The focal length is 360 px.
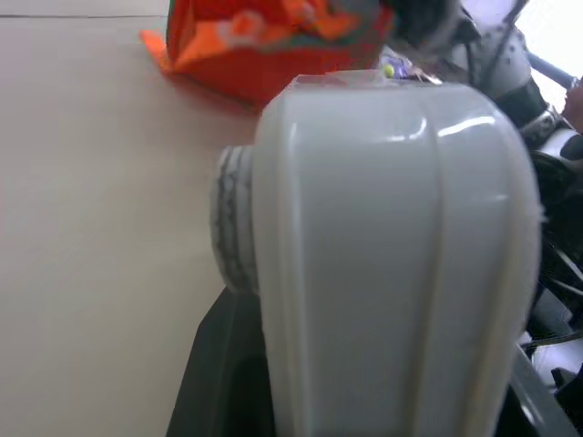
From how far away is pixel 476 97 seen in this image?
60 millimetres

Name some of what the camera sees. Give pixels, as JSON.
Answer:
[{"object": "orange bag", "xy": [264, 45]}]

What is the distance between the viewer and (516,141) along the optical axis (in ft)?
0.186

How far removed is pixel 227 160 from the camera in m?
0.060

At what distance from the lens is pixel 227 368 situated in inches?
2.27

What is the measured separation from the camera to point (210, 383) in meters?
0.057
